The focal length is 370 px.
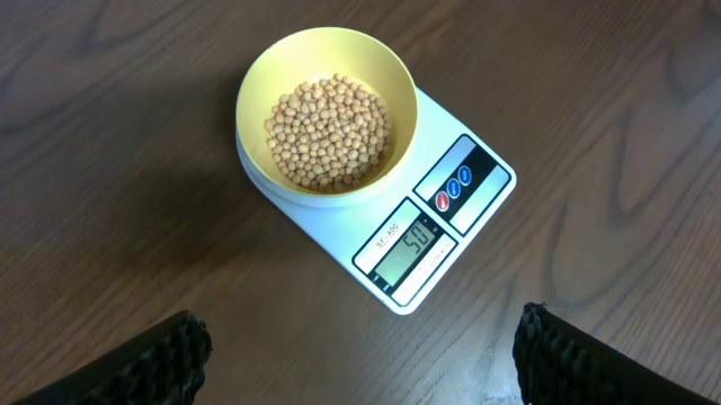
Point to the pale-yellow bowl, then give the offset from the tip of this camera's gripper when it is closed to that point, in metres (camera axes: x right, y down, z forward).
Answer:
(327, 107), offset (-0.027, -0.107, 0.184)

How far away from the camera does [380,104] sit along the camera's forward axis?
283 mm

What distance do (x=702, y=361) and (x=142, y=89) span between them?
525mm

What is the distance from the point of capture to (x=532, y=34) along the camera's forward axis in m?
0.354

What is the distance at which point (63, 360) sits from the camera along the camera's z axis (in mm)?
275

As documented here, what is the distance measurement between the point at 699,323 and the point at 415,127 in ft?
0.940

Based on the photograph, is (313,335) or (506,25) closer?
(313,335)

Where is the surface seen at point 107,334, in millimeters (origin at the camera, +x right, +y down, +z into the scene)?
(-199, 102, 280)

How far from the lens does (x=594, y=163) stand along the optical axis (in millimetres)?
325

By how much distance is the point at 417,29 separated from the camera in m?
0.351

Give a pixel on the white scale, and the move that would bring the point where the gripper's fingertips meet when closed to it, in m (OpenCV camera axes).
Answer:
(452, 225), offset (0.071, -0.016, 0.195)

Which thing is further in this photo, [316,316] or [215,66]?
[215,66]

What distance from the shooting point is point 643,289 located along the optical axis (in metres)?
0.300

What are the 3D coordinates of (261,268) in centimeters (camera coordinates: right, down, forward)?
(-8.3, 5.3, 29.6)

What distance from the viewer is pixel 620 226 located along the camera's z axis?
12.28 inches

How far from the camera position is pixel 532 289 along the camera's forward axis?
29.8cm

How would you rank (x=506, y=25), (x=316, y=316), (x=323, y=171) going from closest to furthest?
(x=323, y=171) < (x=316, y=316) < (x=506, y=25)

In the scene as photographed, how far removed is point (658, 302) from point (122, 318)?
0.432m

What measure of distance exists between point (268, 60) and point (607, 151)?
30.0 cm
